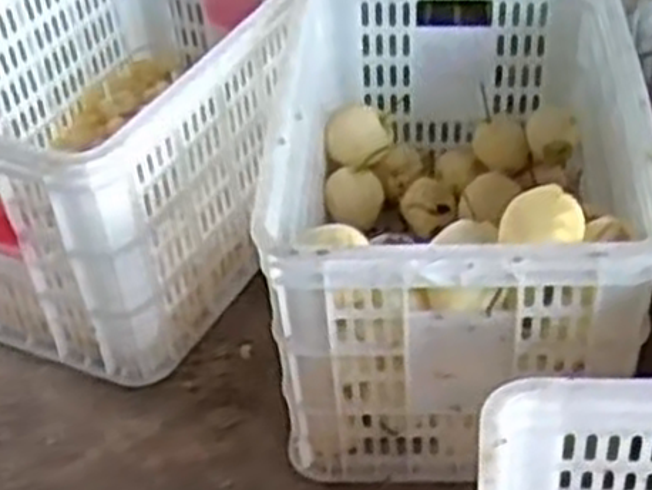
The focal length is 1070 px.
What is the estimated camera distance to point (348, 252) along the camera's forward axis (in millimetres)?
885

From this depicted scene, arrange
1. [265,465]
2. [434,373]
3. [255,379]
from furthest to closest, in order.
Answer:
[255,379] → [265,465] → [434,373]

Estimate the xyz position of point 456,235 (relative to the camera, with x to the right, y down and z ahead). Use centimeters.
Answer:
(11.4, -0.8, 93.2)

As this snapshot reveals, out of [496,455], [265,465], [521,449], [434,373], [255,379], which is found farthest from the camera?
[255,379]

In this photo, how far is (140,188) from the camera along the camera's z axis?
108.3 cm

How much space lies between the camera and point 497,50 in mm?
1304

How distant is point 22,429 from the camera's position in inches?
43.88

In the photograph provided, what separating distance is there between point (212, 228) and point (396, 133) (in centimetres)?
27.9

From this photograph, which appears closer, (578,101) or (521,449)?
(521,449)

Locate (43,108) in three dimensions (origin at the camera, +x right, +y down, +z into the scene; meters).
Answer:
(-0.357, -0.171, 1.410)

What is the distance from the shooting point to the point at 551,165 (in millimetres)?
1294

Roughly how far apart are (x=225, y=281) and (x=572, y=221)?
19.49 inches

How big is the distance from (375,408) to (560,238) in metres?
0.26

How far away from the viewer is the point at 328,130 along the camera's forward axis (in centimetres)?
134.1

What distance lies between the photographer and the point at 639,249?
870 millimetres

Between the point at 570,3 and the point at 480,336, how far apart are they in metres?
0.51

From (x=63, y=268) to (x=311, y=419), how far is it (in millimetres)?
302

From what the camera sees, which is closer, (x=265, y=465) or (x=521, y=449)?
(x=521, y=449)

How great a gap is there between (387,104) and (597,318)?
0.51m

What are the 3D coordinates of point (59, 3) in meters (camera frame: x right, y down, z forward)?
(-0.334, -0.302, 1.407)

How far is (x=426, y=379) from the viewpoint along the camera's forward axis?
0.98 meters

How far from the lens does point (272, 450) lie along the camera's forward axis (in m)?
1.10

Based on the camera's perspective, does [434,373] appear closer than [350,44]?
Yes
